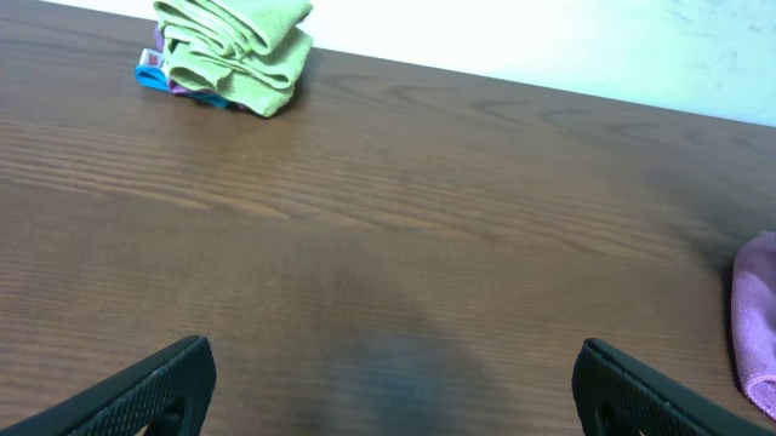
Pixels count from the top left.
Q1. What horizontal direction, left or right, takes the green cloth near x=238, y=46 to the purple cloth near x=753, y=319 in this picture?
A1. right

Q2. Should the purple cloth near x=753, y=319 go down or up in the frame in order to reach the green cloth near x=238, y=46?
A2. up

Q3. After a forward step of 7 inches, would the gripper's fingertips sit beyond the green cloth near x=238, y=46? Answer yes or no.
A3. no

